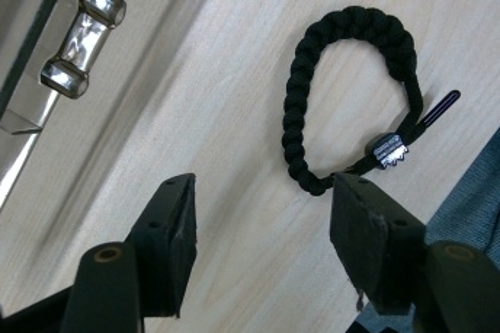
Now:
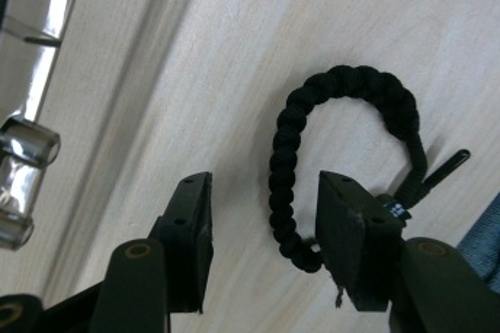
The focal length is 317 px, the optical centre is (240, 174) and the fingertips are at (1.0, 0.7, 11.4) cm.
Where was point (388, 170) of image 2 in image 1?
[389, 111]
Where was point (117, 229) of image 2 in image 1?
[143, 144]
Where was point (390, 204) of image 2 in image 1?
[391, 143]
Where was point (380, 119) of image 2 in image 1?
[382, 63]
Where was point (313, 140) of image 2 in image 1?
[324, 76]
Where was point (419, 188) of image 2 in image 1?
[416, 128]
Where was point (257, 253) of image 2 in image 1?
[267, 182]
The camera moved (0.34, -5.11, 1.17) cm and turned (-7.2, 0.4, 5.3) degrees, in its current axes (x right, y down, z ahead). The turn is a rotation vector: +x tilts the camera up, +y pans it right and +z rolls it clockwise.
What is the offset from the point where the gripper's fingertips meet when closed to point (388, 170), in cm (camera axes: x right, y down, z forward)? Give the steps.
Match in image 1: (389, 111)
Lens distortion: small
Corrected for the turn = (389, 111) rotated by (7.2, -0.4, -5.3) degrees = (383, 55)
Disparity in y = 55 - 170 = -115 px
Pixels from centre = 55 - 174 = -119 px
Depth = (focal length * move down - pixels from centre * move ahead) / disparity = (317 * (-5.11) - (-119) * 1.17) / (-115) = (-1619.87 - (-139.23)) / (-115) = -1480.64 / (-115) = 12.9 cm
Right of the camera = (x - centre x) * depth / focal length = (388 - 240) * 12.9 / 317 = 6.0 cm
Down from the camera = (y - centre y) * depth / focal length = (170 - 174) * 12.9 / 317 = -0.2 cm
Offset = (right, down, depth) - fingertips = (6.0, -0.2, 12.9) - (1.0, 0.7, 11.4) = (5.0, -0.9, 1.5) cm
Between the fingers? no
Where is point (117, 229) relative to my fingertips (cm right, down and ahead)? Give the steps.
Match in image 1: (143, 144)
Lens distortion: small
Corrected for the turn = (143, 144) rotated by (7.2, -0.4, -5.3) degrees = (134, 113)
Disparity in y = 113 - 229 = -116 px
Pixels from centre = 113 - 174 = -61 px
Depth = (focal length * move down - pixels from centre * move ahead) / disparity = (317 * (-5.11) - (-61) * 1.17) / (-116) = (-1619.87 - (-71.37)) / (-116) = -1548.5 / (-116) = 13.3 cm
Right of the camera = (x - centre x) * depth / focal length = (117 - 240) * 13.3 / 317 = -5.2 cm
Down from the camera = (y - centre y) * depth / focal length = (229 - 174) * 13.3 / 317 = 2.3 cm
Offset = (right, down, depth) - fingertips = (-5.2, 2.3, 13.3) - (1.0, 0.7, 11.4) = (-6.2, 1.6, 1.9) cm
Between the fingers? no
